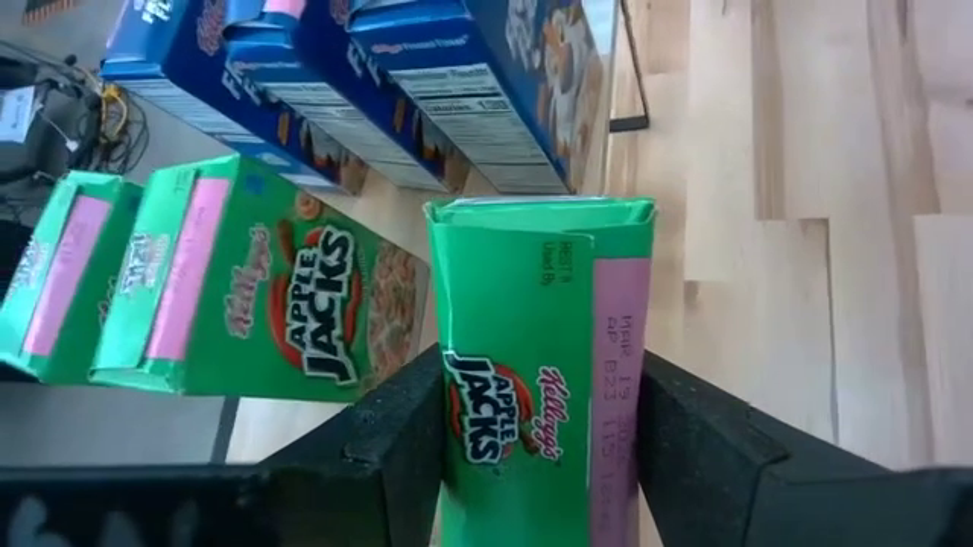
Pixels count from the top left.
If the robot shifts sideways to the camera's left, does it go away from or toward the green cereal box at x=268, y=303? toward
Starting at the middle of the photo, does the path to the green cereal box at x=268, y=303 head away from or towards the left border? towards
